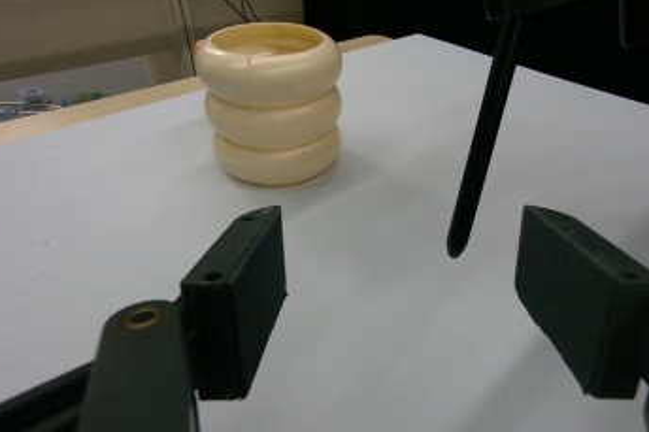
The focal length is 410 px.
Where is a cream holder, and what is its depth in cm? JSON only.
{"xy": [268, 65], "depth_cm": 25.3}
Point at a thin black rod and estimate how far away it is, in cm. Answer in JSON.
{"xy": [500, 72], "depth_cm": 12.9}
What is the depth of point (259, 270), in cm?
8.4
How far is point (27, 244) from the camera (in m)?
0.253
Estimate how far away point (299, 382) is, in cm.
19.2
